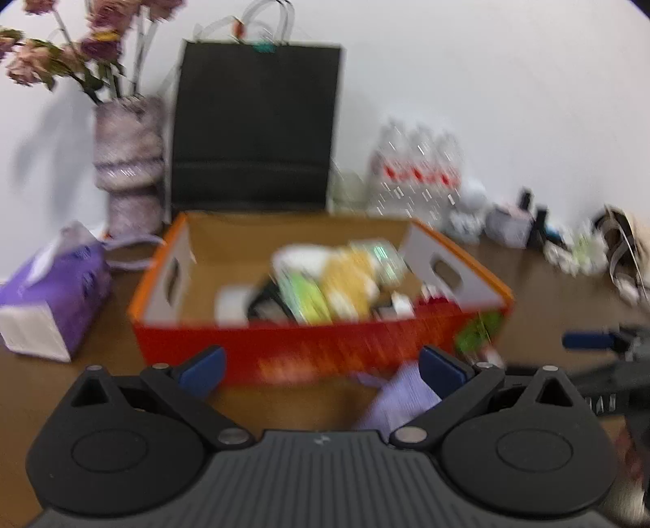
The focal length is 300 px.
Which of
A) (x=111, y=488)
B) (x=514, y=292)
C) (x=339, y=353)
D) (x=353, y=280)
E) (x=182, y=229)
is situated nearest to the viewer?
(x=111, y=488)

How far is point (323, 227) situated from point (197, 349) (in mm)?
263

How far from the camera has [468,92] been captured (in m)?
0.528

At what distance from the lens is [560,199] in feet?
2.327

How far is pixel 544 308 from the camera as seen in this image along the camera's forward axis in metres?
0.381

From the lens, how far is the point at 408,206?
0.594 m

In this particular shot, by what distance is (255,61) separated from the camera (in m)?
0.366

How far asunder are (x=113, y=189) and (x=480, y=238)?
75.6 cm

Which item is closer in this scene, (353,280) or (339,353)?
(339,353)

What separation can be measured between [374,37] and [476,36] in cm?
25.7

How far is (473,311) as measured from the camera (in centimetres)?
23.5

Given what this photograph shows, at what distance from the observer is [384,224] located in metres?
0.430

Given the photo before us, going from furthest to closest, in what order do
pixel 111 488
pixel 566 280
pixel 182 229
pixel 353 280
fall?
pixel 566 280 → pixel 182 229 → pixel 353 280 → pixel 111 488

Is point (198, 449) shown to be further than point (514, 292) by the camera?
No

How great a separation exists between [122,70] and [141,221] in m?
0.255

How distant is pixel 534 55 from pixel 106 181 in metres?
0.992

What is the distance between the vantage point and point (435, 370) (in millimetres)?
120

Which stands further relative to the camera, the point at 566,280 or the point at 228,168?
the point at 566,280

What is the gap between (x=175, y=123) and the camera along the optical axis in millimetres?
371

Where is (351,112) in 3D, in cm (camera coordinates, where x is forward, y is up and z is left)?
(52.1, 30.6, -5.3)

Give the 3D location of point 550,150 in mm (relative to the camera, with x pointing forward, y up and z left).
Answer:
(625, 345, -640)

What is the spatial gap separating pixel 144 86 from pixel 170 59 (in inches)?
2.78

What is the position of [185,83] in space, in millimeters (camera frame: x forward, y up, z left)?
(349, 278, 203)
